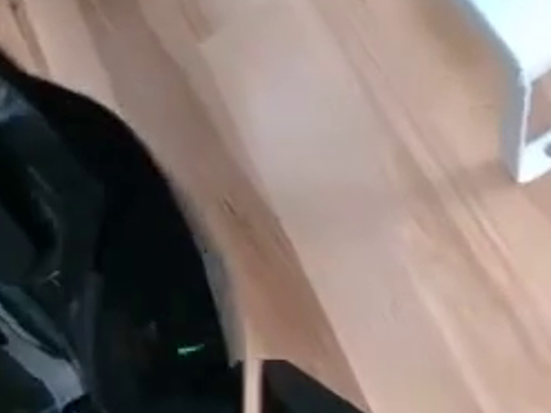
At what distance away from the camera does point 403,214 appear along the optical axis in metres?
0.354

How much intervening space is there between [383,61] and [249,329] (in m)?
0.150

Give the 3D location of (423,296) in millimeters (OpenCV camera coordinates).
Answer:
(66, 42, 341)

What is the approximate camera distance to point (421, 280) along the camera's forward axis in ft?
1.126

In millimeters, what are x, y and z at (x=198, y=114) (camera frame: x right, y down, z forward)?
(-44, -50, 400)

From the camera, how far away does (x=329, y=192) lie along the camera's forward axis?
36.7cm

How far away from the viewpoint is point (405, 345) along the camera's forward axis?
1.107 ft

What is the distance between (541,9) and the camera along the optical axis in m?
0.217

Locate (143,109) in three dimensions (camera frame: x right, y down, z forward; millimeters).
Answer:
(-77, -55, 411)

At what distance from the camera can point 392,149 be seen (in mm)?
364

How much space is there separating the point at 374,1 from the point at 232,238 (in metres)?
0.142

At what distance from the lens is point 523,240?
33.6cm

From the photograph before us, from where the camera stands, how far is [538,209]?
13.28 inches

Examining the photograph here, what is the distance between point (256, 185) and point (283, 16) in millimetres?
94

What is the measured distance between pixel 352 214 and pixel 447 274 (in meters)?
0.053

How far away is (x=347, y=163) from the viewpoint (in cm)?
36.8
